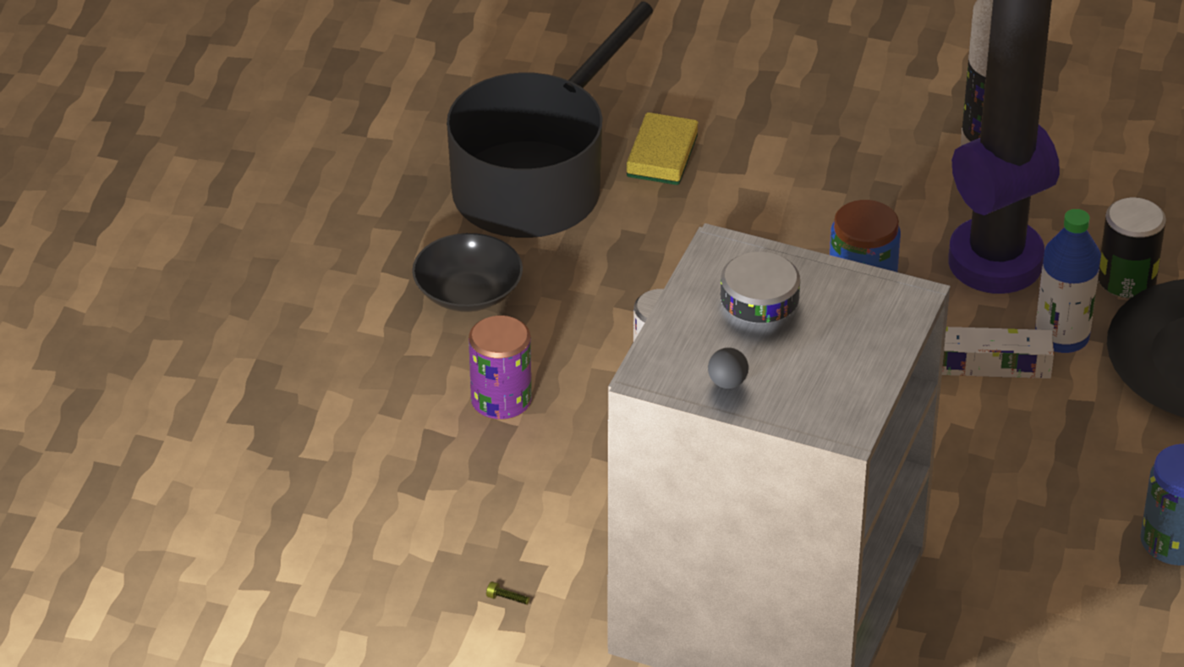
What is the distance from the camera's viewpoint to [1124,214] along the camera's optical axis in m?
4.168

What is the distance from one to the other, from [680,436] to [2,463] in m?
0.941

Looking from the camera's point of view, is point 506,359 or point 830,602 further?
point 506,359

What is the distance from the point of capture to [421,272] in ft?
13.844

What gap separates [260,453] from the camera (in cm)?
401.6

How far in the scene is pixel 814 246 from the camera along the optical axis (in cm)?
429.1

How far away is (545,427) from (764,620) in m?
0.512

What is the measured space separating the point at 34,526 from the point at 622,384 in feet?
2.689

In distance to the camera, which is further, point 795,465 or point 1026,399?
point 1026,399

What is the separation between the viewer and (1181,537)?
12.594 ft

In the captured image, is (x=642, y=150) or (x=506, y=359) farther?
(x=642, y=150)

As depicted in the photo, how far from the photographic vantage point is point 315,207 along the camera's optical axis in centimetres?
434.9

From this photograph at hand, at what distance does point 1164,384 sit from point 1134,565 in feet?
1.001

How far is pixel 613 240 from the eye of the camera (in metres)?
4.300

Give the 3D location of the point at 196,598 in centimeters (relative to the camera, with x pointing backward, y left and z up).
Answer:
(-384.2, 45.3, -30.4)

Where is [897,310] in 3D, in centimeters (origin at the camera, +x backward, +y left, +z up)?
(-359.6, -32.8, 2.5)

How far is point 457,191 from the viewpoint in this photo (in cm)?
432.3
